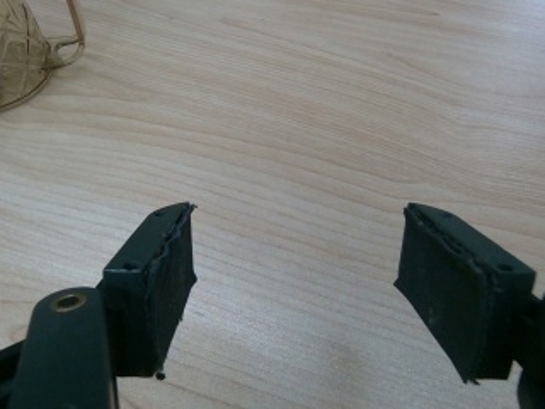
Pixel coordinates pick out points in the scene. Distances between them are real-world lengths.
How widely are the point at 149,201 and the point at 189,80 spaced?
0.289 feet

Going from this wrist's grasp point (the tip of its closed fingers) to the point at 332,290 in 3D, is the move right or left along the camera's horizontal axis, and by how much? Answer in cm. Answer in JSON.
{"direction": "right", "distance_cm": 1.8}

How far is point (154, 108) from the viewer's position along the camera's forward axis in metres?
0.21

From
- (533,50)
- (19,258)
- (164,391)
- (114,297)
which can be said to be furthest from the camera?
(533,50)

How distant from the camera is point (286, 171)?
0.19m

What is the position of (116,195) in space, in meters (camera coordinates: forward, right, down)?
(0.179, -0.076, -0.005)

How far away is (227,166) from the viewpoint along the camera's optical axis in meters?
0.19

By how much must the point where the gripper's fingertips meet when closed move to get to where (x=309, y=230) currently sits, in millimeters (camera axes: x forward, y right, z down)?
(57, 10, 6)

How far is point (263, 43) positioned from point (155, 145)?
0.344 ft

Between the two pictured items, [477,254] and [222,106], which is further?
[222,106]

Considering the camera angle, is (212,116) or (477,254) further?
(212,116)

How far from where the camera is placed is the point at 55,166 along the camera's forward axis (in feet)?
0.62

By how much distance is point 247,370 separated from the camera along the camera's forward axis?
0.14 meters

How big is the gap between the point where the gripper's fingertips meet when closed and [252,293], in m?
0.05

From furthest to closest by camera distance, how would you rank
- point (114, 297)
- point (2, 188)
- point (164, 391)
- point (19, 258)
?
point (2, 188) → point (19, 258) → point (164, 391) → point (114, 297)

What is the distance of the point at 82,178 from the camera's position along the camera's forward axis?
0.607ft

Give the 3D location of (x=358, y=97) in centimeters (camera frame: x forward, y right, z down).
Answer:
(21.6, 5.0, -6.2)

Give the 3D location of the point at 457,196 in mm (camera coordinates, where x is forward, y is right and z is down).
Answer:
(179, 89, -4)

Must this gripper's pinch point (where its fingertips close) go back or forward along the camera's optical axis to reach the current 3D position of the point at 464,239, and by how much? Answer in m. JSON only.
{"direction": "back", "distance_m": 0.033}

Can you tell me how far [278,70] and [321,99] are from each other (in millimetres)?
36

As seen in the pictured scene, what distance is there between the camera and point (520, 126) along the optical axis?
20.4 centimetres

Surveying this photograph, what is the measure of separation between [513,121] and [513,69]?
4.8 cm

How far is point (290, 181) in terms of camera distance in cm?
18.4

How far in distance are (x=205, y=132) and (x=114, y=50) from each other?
9.9cm

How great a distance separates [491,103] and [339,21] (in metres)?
0.11

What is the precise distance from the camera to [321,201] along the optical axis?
0.582ft
